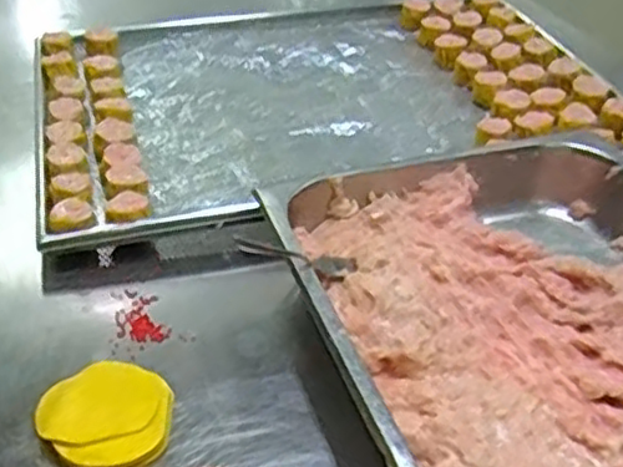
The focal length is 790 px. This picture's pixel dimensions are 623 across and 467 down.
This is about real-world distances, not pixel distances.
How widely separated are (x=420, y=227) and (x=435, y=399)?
179 millimetres

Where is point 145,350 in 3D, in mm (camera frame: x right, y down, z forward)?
(-125, 88, 592)

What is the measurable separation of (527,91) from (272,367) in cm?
46.4

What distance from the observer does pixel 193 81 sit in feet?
3.028

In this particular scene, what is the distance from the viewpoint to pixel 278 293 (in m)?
0.652

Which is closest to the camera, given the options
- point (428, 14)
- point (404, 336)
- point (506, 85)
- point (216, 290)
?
point (404, 336)

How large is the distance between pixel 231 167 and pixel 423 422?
14.29 inches

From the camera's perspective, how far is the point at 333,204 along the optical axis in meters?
0.669

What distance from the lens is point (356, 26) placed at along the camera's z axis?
1.029 m

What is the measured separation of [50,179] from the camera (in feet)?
2.292

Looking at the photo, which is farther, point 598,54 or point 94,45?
point 598,54

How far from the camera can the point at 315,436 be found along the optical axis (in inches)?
21.06

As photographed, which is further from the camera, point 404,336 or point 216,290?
point 216,290

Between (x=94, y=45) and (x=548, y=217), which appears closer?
(x=548, y=217)

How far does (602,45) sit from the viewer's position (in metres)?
1.986

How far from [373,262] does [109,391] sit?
21.5 cm

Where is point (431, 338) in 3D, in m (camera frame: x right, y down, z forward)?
(0.082, 0.071, 0.545)

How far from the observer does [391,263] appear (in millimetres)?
596

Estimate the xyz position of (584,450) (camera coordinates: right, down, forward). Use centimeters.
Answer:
(16.5, 13.1, 48.9)

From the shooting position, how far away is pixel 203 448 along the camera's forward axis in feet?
1.700

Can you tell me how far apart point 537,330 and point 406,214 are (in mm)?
142

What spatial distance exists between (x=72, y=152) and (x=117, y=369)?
10.84 inches

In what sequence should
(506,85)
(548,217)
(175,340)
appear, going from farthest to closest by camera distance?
(506,85)
(548,217)
(175,340)
